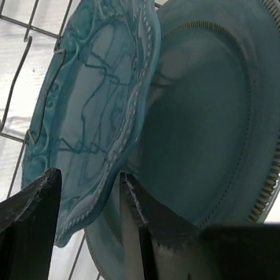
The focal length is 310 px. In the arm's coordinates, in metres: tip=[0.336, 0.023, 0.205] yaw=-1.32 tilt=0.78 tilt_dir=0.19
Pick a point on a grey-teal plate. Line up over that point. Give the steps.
Grey-teal plate: at (218, 101)
Going straight down, the gripper lands at: (86, 140)
Offset right in the image ≈ 0.075 m
Offset up in the image ≈ 0.038 m
Image right, in the arm's axes = (cos(yaw), sin(yaw)) = (cos(-1.32), sin(-1.32)) = (0.248, -0.969)
Image up, in the arm's axes = (-sin(yaw), cos(yaw)) = (0.969, 0.248)
Move = offset right · image right + offset up · image up = 0.075 · (0.248, -0.969) + 0.038 · (0.969, 0.248) = (0.055, -0.063) m
Target = tip + move = (0.336, 0.023) + (0.055, -0.063) = (0.391, -0.040) m
Distance to move = √(0.055² + (-0.063)²) = 0.084 m
Lined up before moving (within 0.02 m)? 0.084 ≥ 0.02, so no
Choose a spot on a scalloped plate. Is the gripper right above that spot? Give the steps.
Scalloped plate: at (93, 86)
Going straight down, the gripper lands at: (86, 140)
Offset right in the image ≈ 0.006 m
Offset up in the image ≈ 0.050 m
Image right, in the arm's axes = (cos(yaw), sin(yaw)) = (cos(-1.32), sin(-1.32)) = (0.248, -0.969)
Image up, in the arm's axes = (-sin(yaw), cos(yaw)) = (0.969, 0.248)
Move = offset right · image right + offset up · image up = 0.006 · (0.248, -0.969) + 0.050 · (0.969, 0.248) = (0.050, 0.007) m
Target = tip + move = (0.336, 0.023) + (0.050, 0.007) = (0.386, 0.030) m
Distance to move = √(0.050² + 0.007²) = 0.050 m
Lined up (within 0.02 m)? 0.050 ≥ 0.02, so no
